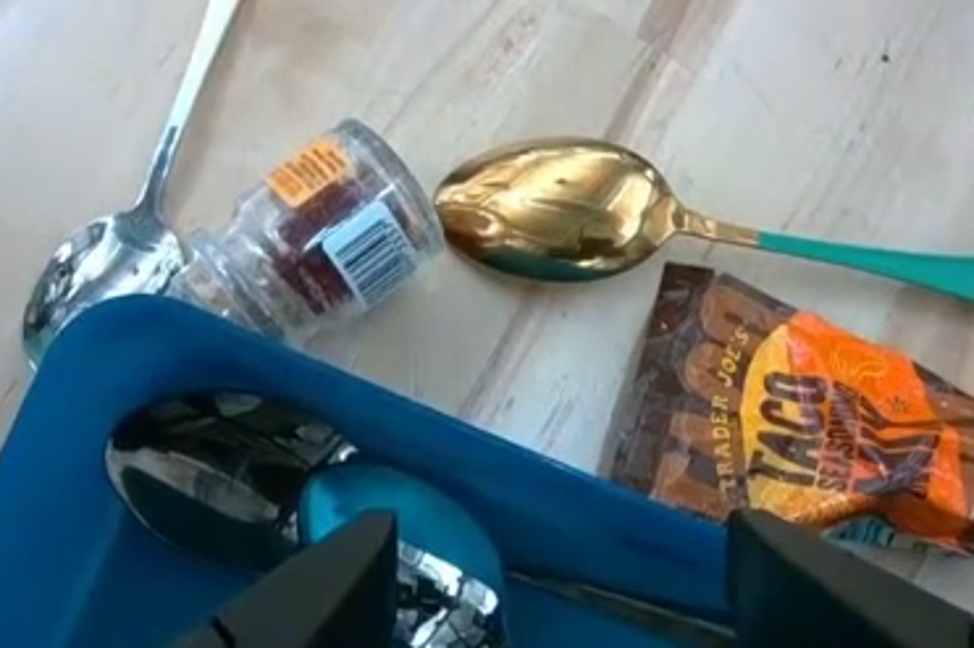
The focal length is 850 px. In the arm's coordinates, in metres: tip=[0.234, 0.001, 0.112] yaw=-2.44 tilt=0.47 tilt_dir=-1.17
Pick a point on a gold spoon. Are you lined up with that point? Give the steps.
Gold spoon: pixel (563, 211)
Spot straight below the gripper: (475, 512)
Error right in the picture ≈ 0.025 m
Error up in the picture ≈ 0.081 m
Picture right, in the arm's axes = (cos(yaw), sin(yaw)) = (cos(-2.44), sin(-2.44)) = (-0.764, -0.645)
Picture up, in the arm's axes = (-sin(yaw), cos(yaw)) = (0.645, -0.764)
Move = error right × picture right + error up × picture up = 0.025 × (-0.764, -0.645) + 0.081 × (0.645, -0.764) = (0.033, -0.078) m
Target = tip + move = (0.234, 0.001) + (0.033, -0.078) = (0.267, -0.077) m
Length of the move = √(0.033² + (-0.078)²) = 0.085 m
Lined up (within 0.02 m)? 0.085 ≥ 0.02, so no
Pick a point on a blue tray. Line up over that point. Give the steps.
Blue tray: pixel (40, 623)
Spot straight below the gripper: (475, 512)
Error right in the picture ≈ -0.101 m
Error up in the picture ≈ -0.025 m
Picture right, in the arm's axes = (cos(yaw), sin(yaw)) = (cos(-2.44), sin(-2.44)) = (-0.764, -0.645)
Picture up, in the arm's axes = (-sin(yaw), cos(yaw)) = (0.645, -0.764)
Move = error right × picture right + error up × picture up = -0.101 × (-0.764, -0.645) + (-0.025) × (0.645, -0.764) = (0.061, 0.084) m
Target = tip + move = (0.234, 0.001) + (0.061, 0.084) = (0.295, 0.085) m
Length of the move = √(0.061² + 0.084²) = 0.104 m
Lined up before the move (within 0.02 m)? 0.104 ≥ 0.02, so no
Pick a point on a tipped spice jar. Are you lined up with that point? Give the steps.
Tipped spice jar: pixel (313, 213)
Spot straight below the gripper: (475, 512)
Error right in the picture ≈ -0.040 m
Error up in the picture ≈ 0.069 m
Picture right, in the arm's axes = (cos(yaw), sin(yaw)) = (cos(-2.44), sin(-2.44)) = (-0.764, -0.645)
Picture up, in the arm's axes = (-sin(yaw), cos(yaw)) = (0.645, -0.764)
Move = error right × picture right + error up × picture up = -0.040 × (-0.764, -0.645) + 0.069 × (0.645, -0.764) = (0.075, -0.027) m
Target = tip + move = (0.234, 0.001) + (0.075, -0.027) = (0.309, -0.026) m
Length of the move = √(0.075² + (-0.027)²) = 0.080 m
Lined up (within 0.02 m)? 0.080 ≥ 0.02, so no
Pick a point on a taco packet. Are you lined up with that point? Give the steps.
Taco packet: pixel (841, 426)
Spot straight below the gripper: (475, 512)
Error right in the picture ≈ 0.102 m
Error up in the picture ≈ 0.023 m
Picture right, in the arm's axes = (cos(yaw), sin(yaw)) = (cos(-2.44), sin(-2.44)) = (-0.764, -0.645)
Picture up, in the arm's axes = (-sin(yaw), cos(yaw)) = (0.645, -0.764)
Move = error right × picture right + error up × picture up = 0.102 × (-0.764, -0.645) + 0.023 × (0.645, -0.764) = (-0.063, -0.083) m
Target = tip + move = (0.234, 0.001) + (-0.063, -0.083) = (0.171, -0.082) m
Length of the move = √((-0.063)² + (-0.083)²) = 0.104 m
Lined up (within 0.02 m)? 0.104 ≥ 0.02, so no
